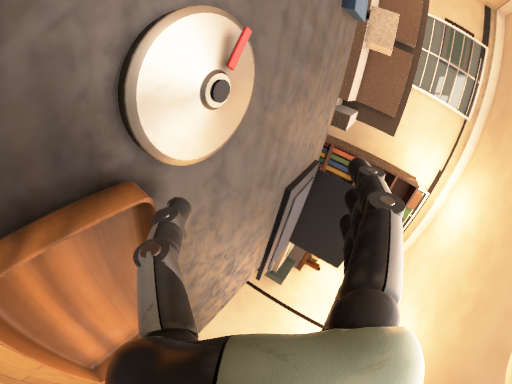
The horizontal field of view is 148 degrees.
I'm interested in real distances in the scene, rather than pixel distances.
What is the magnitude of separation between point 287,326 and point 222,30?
3088 millimetres

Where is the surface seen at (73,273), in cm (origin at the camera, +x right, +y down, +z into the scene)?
(-12.9, 5.8, 9.0)

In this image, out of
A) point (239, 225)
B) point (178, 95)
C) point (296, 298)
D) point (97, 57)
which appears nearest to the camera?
point (97, 57)

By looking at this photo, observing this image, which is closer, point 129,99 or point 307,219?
point 129,99

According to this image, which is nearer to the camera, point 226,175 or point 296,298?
point 226,175

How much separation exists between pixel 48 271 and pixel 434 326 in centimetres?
259.8

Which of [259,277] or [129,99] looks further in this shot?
[259,277]

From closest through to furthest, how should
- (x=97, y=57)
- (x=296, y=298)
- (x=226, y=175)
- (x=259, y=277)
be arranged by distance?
1. (x=97, y=57)
2. (x=226, y=175)
3. (x=259, y=277)
4. (x=296, y=298)

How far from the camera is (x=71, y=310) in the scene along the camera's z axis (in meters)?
0.090

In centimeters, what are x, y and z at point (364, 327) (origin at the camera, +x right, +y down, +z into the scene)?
(2.2, 2.8, 3.0)

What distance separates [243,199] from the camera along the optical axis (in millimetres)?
291

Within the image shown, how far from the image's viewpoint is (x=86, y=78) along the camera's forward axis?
0.062 meters

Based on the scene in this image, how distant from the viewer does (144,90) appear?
0.084m

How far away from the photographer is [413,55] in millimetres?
1170

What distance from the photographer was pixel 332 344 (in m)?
0.027

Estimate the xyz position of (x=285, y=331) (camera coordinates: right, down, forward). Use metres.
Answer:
(0.417, 1.970, 2.308)

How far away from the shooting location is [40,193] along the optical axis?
6.1cm

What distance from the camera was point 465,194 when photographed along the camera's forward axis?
1.581 m

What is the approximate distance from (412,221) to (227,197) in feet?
12.013

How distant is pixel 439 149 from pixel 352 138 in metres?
1.438

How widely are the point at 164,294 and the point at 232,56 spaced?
13.6 centimetres

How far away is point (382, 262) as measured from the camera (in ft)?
0.144

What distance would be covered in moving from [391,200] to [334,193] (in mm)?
602
